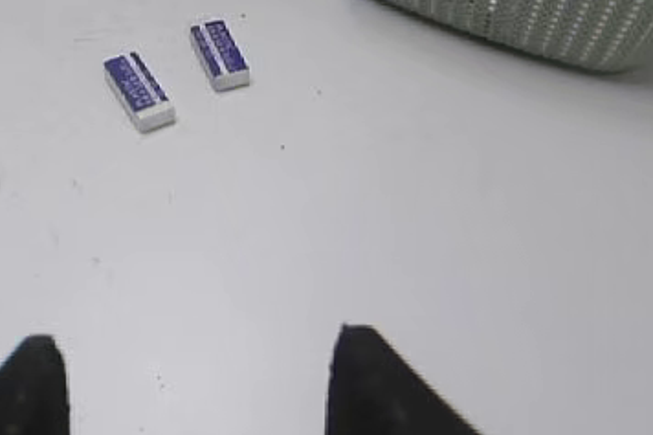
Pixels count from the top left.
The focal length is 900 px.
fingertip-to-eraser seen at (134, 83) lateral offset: 1.1 inches left
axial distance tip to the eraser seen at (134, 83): 13.9 inches
